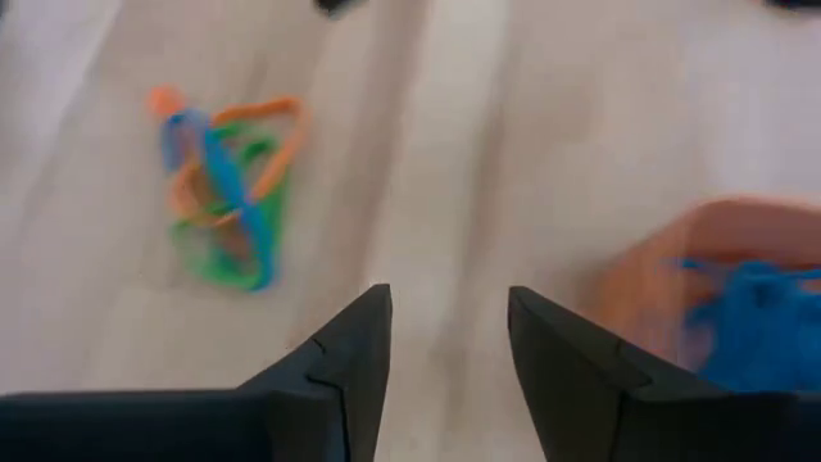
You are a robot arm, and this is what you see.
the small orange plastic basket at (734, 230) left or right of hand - Right
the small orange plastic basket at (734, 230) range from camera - 0.156 m
